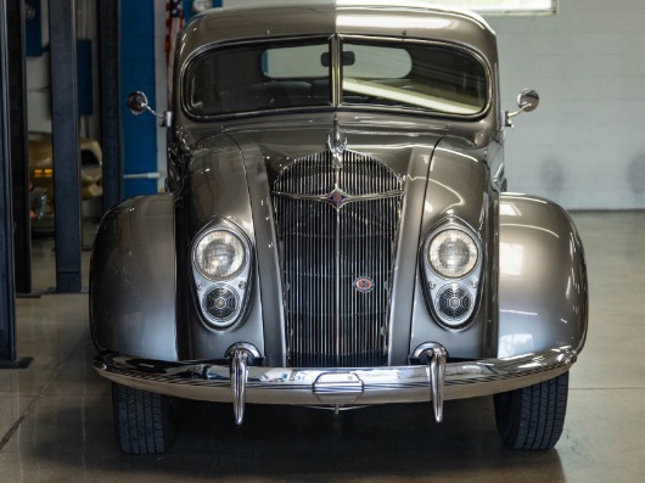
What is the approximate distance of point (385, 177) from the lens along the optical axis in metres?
4.69

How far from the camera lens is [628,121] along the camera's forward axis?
1410 centimetres

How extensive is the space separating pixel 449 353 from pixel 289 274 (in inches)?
26.1

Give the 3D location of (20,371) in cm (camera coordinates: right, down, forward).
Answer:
(-159, 69, 645)

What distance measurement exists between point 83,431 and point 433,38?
2546mm

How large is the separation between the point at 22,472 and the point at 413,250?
5.77 feet

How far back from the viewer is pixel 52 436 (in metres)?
5.26

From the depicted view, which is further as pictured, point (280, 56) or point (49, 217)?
point (49, 217)

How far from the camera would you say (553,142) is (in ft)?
46.3

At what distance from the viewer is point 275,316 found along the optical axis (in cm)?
449

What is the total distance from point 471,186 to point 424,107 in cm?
115

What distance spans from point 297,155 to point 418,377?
3.64 feet

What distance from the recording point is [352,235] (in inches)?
179

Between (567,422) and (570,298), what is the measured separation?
101cm

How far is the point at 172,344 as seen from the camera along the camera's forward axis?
458cm

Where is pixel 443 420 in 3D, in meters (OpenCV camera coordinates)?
(0.54, 0.80, 5.44)

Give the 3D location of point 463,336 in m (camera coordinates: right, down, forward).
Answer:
(0.52, 0.35, 4.50)

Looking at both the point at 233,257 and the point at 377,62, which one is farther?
the point at 377,62

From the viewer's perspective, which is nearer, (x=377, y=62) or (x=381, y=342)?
(x=381, y=342)

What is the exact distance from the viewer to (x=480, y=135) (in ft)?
18.8

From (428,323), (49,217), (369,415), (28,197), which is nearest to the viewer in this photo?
(428,323)

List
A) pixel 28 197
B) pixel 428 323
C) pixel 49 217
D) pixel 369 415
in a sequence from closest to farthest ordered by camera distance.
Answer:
pixel 428 323 → pixel 369 415 → pixel 28 197 → pixel 49 217

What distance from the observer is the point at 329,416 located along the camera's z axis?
18.1 feet
